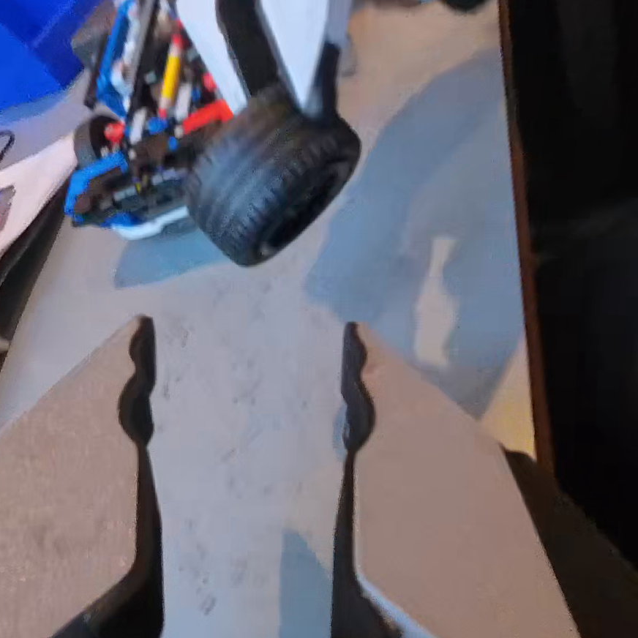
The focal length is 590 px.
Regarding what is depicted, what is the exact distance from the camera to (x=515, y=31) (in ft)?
2.96

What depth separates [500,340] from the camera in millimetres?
199

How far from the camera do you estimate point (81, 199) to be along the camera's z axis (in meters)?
0.31

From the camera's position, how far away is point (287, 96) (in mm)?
139

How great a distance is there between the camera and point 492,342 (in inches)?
7.88

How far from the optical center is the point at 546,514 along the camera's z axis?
83 mm

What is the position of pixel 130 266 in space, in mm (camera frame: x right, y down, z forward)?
(-114, -29, 341)

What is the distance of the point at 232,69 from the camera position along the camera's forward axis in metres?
0.15

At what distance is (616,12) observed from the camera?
0.82 m

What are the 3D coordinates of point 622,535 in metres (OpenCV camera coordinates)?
(0.142, 0.105, 0.291)

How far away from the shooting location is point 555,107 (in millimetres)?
931
